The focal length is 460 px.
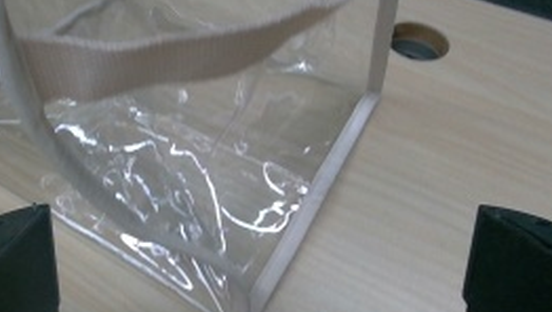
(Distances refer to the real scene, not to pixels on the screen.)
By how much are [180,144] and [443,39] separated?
0.237m

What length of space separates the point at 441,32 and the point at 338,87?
0.381 feet

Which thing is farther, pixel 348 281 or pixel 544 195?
pixel 544 195

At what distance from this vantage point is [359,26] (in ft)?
1.296

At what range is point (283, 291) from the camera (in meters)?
0.237

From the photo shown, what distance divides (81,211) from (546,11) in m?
1.749

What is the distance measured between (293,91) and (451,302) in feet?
0.564

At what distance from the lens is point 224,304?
22.8cm

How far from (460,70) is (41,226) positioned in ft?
1.144

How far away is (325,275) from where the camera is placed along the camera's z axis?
0.805ft

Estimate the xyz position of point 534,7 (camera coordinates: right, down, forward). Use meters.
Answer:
(0.826, -0.476, 1.628)

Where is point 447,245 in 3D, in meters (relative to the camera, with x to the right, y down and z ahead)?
(0.095, 0.051, 0.266)

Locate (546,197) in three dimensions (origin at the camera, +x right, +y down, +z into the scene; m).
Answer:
(0.162, 0.026, 0.295)

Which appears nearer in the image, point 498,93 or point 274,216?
point 274,216

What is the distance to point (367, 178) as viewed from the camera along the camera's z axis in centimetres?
29.2

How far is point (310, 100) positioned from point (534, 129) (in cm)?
15.0

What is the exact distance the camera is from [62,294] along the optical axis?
222 millimetres

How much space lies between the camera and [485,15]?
418 millimetres

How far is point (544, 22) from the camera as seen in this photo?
417 mm

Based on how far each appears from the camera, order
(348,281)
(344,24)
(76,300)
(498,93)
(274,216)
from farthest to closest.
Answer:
(344,24) → (498,93) → (274,216) → (348,281) → (76,300)

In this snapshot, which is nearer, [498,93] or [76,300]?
[76,300]

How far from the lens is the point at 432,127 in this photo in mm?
325

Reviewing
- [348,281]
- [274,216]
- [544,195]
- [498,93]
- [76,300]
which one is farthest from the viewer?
[498,93]
